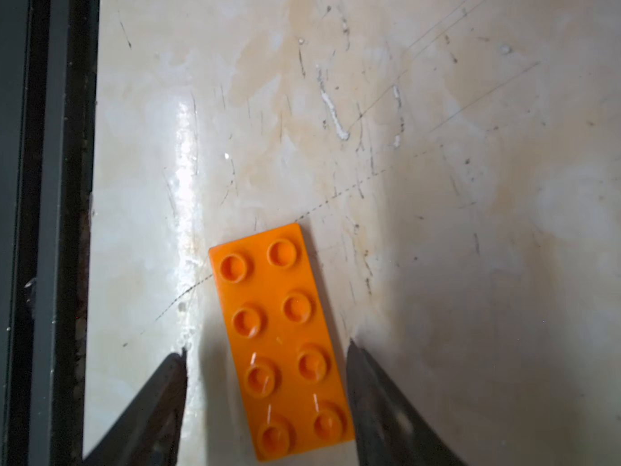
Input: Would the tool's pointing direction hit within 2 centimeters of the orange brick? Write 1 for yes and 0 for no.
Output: 1
